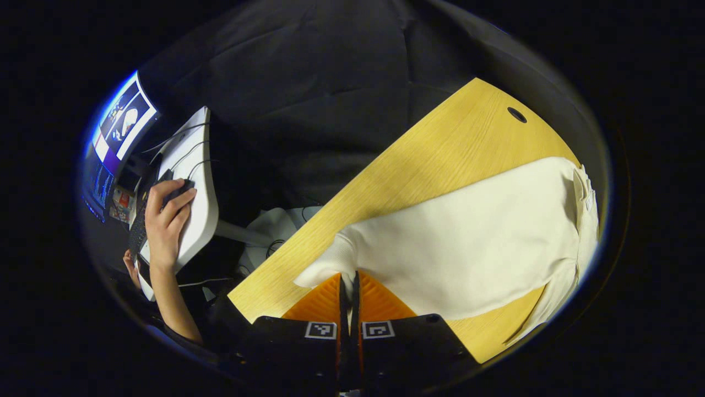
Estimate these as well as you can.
### How far is it from the cream long-sleeved garment seen at 468,242 over to the wooden table seen at 440,160?
4.6 in

### please estimate depth for the cream long-sleeved garment seen at 468,242
5.8 in

### Compute the norm of the vector from the spot at 289,247 to the spot at 280,230.
37.8 in

### Is the spot at 314,268 at a shallower depth than the wooden table seen at 440,160? Return a boolean.
true

### Report the depth value at the spot at 398,234.
6.4 in

### Tell me the distance between the spot at 314,268 and the spot at 422,272.
4.0 in

